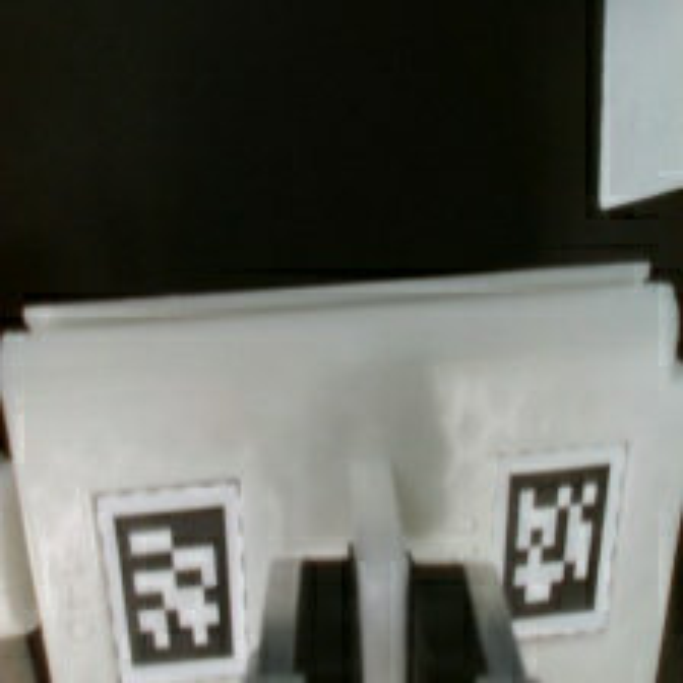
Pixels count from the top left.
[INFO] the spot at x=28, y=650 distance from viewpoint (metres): 0.138
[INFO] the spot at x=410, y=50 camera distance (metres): 0.118
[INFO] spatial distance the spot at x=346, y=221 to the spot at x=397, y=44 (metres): 0.027
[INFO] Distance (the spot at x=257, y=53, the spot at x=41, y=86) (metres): 0.050
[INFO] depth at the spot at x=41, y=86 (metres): 0.112
